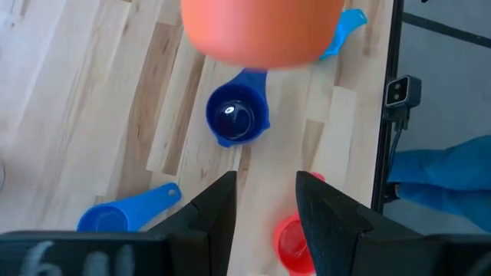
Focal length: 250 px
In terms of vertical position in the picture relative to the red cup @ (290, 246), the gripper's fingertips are further up.
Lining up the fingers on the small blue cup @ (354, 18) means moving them 0.16 m right and 0.10 m up.
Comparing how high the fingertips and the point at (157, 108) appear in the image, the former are lower.
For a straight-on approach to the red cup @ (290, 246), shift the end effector 0.05 m right and 0.22 m down.
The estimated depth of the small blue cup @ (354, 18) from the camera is 0.41 m.
